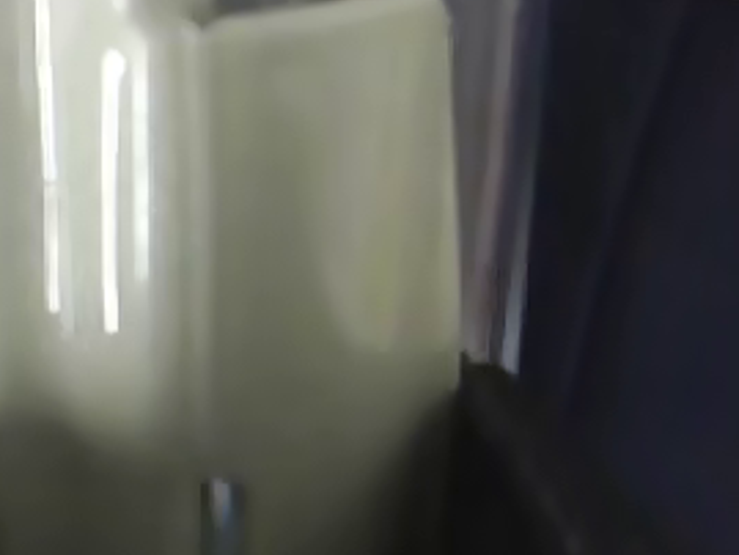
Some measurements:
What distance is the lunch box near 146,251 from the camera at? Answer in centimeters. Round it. 8
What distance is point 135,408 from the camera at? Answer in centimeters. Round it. 9
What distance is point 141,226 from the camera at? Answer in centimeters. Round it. 8
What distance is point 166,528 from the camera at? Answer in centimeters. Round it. 9
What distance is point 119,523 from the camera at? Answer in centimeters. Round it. 9
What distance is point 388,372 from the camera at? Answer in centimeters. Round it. 10
